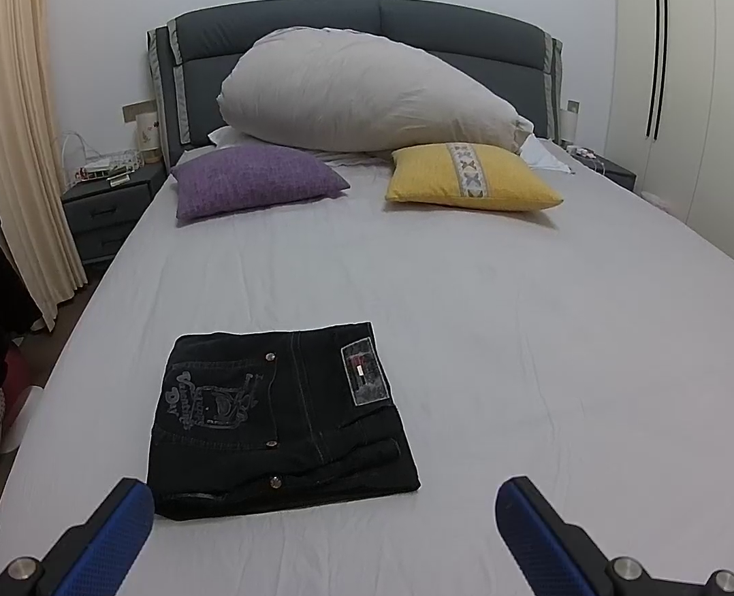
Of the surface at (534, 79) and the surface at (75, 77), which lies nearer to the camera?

the surface at (75, 77)

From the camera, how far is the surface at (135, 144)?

~167 centimeters

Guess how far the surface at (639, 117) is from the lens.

~200 centimeters

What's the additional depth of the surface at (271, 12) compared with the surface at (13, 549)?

~118 centimeters

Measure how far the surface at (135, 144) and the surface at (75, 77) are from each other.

~48 centimeters

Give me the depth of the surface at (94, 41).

~135 centimeters

